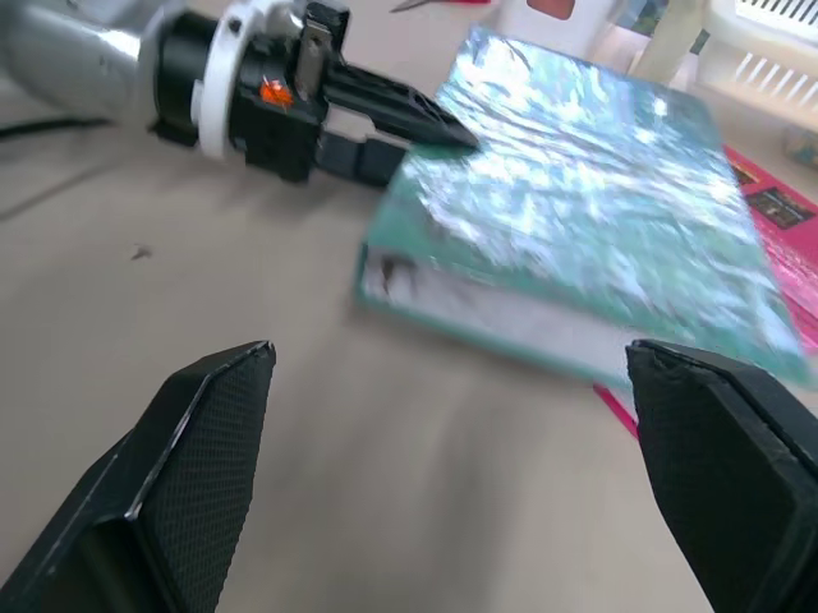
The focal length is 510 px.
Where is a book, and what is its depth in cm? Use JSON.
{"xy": [601, 206], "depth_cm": 21.1}
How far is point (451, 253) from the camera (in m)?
0.173
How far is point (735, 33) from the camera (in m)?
0.326
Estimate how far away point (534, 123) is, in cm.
25.0
